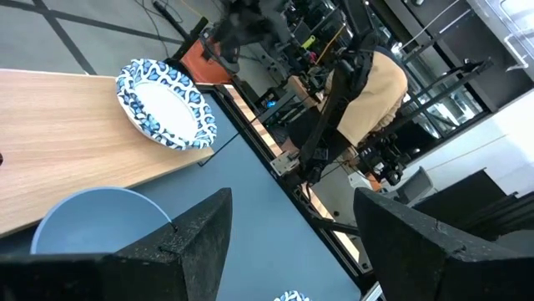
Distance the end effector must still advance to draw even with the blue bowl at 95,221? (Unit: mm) 175
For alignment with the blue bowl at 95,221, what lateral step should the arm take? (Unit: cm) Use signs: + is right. -21.9
